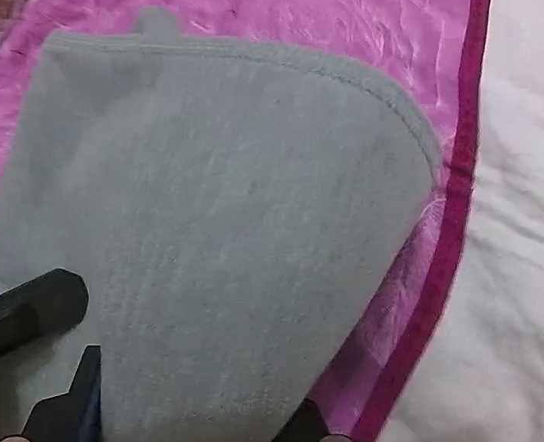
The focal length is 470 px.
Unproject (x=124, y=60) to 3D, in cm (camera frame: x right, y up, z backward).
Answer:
(-4.6, 5.2, -14.1)

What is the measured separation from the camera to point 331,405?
133mm

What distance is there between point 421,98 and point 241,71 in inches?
2.77

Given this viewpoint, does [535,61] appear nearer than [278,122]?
No

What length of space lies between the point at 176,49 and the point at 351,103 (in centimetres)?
6.1

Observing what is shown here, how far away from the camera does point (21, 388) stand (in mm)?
132

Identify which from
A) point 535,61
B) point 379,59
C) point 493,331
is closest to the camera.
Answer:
point 493,331

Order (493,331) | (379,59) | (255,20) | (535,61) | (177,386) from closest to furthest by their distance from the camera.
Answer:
(177,386)
(493,331)
(535,61)
(379,59)
(255,20)

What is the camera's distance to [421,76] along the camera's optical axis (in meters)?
0.160

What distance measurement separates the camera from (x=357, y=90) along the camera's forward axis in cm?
10.6

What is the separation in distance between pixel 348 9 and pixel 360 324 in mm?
131

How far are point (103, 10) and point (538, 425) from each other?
13.73 inches

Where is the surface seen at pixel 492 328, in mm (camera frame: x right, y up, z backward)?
(63, -28, -120)

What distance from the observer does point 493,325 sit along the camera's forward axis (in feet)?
0.394

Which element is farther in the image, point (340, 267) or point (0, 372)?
point (0, 372)

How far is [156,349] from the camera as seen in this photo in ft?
0.340

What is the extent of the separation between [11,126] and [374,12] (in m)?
0.249

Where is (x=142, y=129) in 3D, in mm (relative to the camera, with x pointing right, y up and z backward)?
(-37, 27, -131)

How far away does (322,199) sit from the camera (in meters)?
0.102

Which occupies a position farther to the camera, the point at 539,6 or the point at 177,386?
the point at 539,6

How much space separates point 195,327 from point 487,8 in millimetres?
158

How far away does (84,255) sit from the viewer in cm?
13.2

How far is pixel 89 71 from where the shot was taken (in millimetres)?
146
